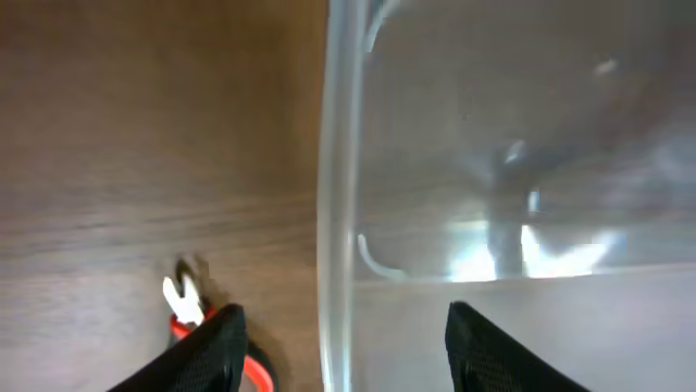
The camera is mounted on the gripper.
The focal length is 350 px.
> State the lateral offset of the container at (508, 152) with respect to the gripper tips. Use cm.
8.3cm right
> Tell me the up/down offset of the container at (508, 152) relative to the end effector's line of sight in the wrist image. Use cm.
1.2cm up
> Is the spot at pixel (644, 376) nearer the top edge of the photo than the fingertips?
no
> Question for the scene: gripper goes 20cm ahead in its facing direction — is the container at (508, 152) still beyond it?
no
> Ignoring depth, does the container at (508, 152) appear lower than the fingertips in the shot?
no
